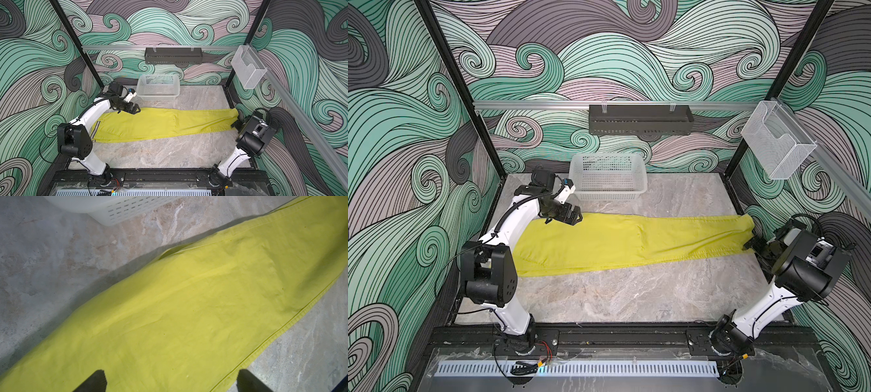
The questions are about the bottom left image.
the basket at <116, 198> ahead of fingertips along the tool axis:
100 mm
Gripper-view vertical move to the basket at <116, 198>:
up
left or right from the gripper to the pants at <189, 311>:
right
hand lateral shift for the basket at <116, 198>:
left by 55 mm
tool tip to the pants at <189, 311> along axis:
146 mm
